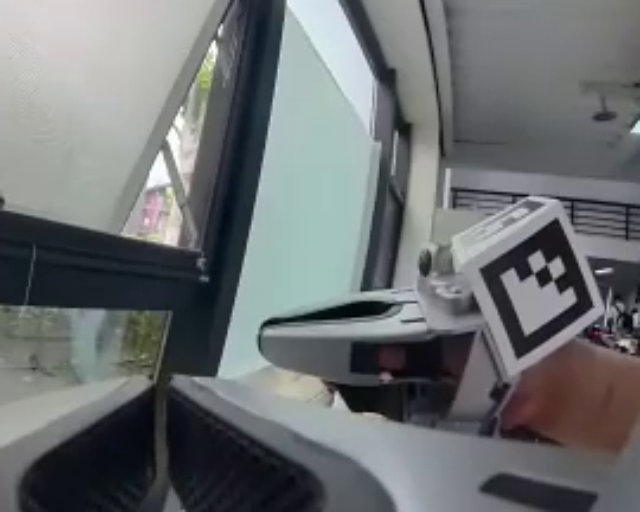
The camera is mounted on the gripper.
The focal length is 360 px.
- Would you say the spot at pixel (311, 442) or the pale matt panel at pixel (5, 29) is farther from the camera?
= pale matt panel at pixel (5, 29)
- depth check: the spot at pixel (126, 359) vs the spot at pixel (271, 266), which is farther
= spot at pixel (271, 266)
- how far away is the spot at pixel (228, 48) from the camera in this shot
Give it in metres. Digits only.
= 0.807
